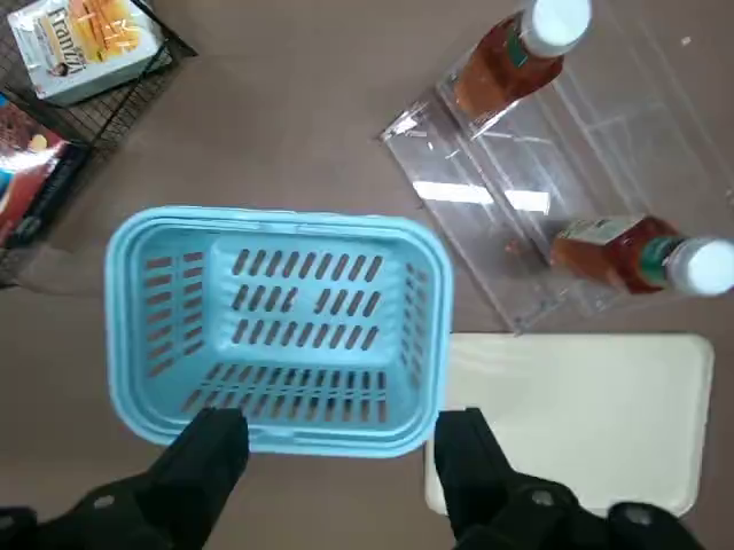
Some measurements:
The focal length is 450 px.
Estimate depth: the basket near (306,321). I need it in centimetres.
59 cm

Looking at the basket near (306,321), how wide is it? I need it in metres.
0.32 m

